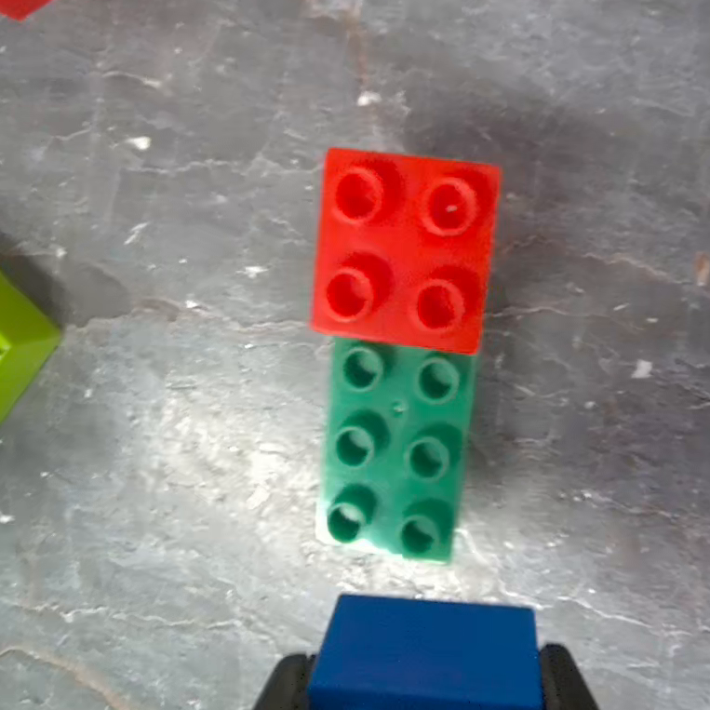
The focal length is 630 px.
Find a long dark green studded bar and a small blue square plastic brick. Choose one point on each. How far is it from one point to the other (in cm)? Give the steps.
Long dark green studded bar: at (404, 393), depth ≈ 13.4 cm
Small blue square plastic brick: at (428, 679), depth ≈ 8.6 cm
Difference across the image ≈ 3.4 cm
Depth difference = 13.4 - 8.6 = 4.8 cm
Distance = √(difference across the image² + depth difference²) = √(3.4² + 4.8²) = 5.9 cm
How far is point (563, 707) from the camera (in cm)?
8.0
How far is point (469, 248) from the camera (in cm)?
11.3
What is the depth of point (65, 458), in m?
0.170
